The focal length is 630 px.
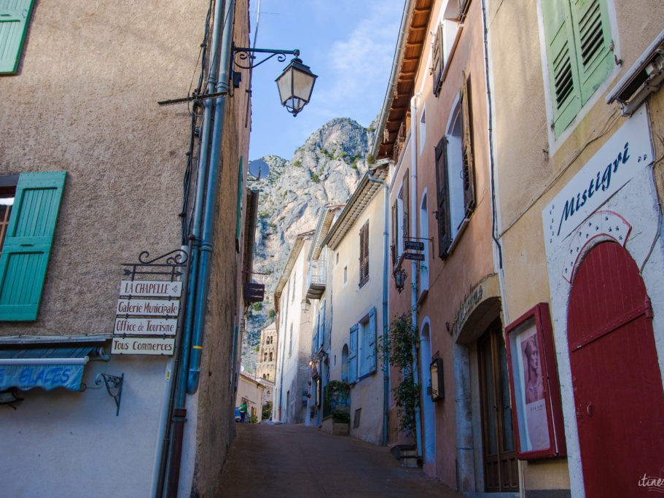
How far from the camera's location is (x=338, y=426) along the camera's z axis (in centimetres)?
1786

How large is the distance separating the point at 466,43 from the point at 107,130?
4.92m

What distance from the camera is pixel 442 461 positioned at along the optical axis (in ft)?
28.6

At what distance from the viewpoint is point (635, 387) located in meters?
3.89

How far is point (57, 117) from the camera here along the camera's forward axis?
7.33 metres

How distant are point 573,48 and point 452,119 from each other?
4.07 meters

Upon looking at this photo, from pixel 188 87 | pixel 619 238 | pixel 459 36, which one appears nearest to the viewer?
pixel 619 238

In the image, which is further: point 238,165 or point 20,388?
point 238,165

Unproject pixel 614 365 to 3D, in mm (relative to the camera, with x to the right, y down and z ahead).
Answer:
(1906, 788, 4184)

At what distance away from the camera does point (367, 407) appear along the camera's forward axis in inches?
628

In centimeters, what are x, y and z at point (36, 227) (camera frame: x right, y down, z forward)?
(-314, -23, 673)

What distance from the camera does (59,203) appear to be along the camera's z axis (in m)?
6.81

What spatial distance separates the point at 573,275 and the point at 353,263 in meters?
15.0

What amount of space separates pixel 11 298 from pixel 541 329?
519 centimetres

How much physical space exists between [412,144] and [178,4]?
633 cm

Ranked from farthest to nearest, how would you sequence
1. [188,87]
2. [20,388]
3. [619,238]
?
1. [188,87]
2. [20,388]
3. [619,238]

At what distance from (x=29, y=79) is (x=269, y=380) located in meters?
65.7

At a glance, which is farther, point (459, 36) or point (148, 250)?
point (459, 36)

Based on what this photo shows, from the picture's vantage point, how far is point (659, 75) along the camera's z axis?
3.63 metres

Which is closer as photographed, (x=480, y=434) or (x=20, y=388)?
(x=20, y=388)

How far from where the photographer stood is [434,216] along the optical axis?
34.3 feet

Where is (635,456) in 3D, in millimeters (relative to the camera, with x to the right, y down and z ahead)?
(1903, 1296, 3874)

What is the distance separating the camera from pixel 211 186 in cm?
674
